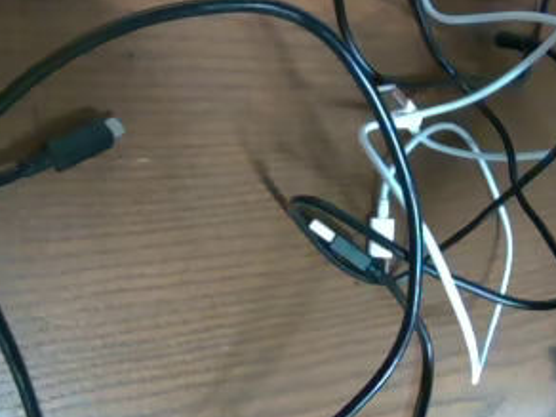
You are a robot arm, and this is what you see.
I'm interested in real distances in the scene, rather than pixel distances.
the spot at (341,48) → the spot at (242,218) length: 83 mm.
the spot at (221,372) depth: 230 mm.
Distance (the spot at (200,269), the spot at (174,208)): 25 mm.
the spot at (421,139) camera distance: 292 mm.
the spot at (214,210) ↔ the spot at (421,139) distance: 113 mm.
